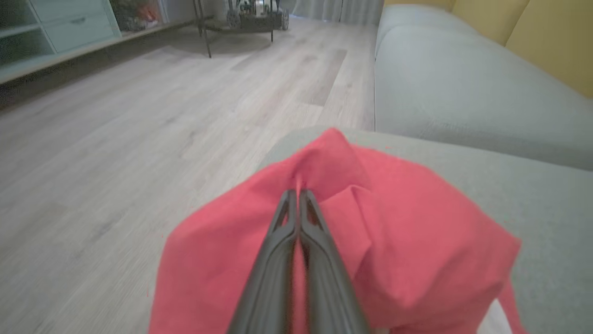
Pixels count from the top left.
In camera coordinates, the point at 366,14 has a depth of 2.9 m.
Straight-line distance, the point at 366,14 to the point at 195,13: 2.2 m.
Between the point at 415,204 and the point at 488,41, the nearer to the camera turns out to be the point at 415,204.
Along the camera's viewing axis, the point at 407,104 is 0.6 m out.
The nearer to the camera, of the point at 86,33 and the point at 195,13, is the point at 86,33.
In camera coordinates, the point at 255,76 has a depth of 1.5 m.
